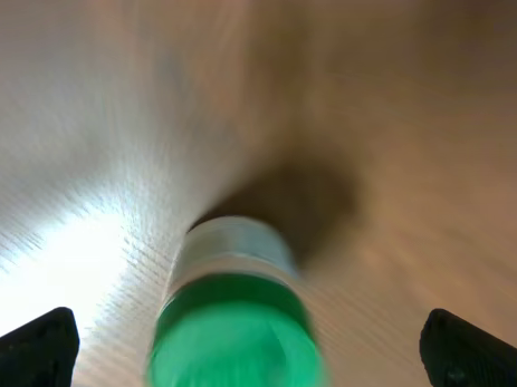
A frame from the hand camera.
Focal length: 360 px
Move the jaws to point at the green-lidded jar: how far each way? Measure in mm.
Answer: 3 to the left / 28 down
